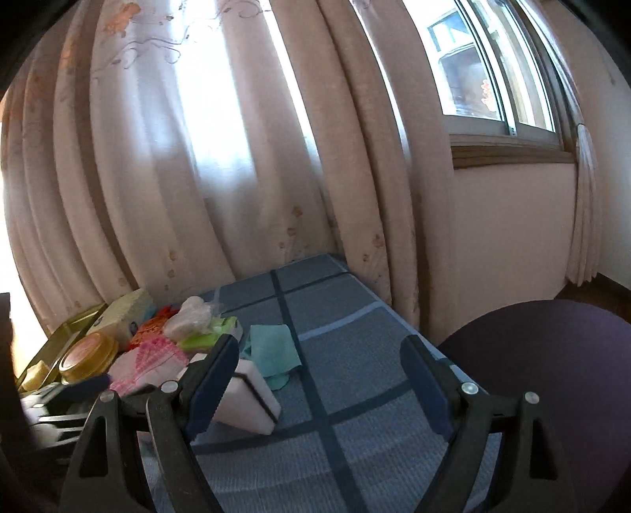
Operator: At what distance from the camera does point (x=283, y=173) appear? Tell me briefly.
Robot: The scene depth at point (x=283, y=173) is 0.369 m.
Operator: What's the depth to point (x=391, y=315)? Use a full sentence.
Robot: From the look of it, point (x=391, y=315) is 0.237 m from the camera.
Operator: How far away from the viewer does point (x=360, y=387) sit? Tell me briefly.
Robot: The camera is separated from point (x=360, y=387) by 0.167 m.
Operator: Estimate the camera's range to point (x=235, y=176). Tell me briefly.
Robot: From the lens, point (x=235, y=176) is about 0.359 m away.
Operator: Please report the distance between the lens and point (x=426, y=317). Use a full sentence.
Robot: The estimated depth of point (x=426, y=317) from the camera is 0.447 m.
